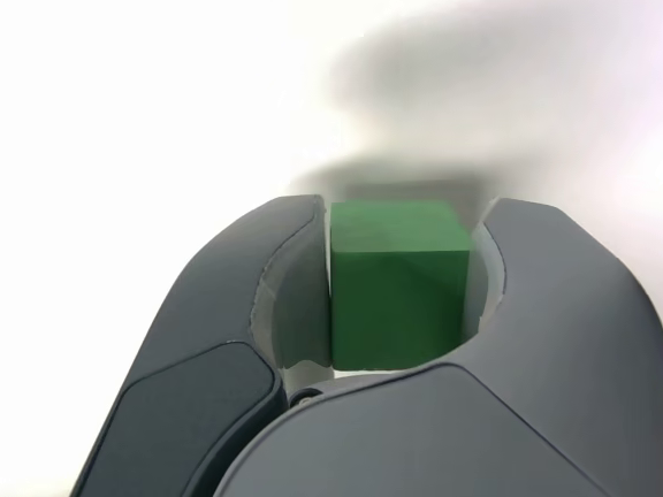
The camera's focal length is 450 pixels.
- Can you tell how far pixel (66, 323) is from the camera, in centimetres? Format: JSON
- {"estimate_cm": 21.8}
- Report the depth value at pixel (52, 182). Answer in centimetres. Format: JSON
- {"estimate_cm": 18.6}
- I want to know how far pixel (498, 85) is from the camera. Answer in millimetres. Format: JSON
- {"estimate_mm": 172}
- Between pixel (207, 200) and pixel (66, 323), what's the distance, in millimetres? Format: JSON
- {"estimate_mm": 101}
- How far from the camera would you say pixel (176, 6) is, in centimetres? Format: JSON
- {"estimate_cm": 15.7}
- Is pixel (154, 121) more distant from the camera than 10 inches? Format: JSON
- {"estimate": false}
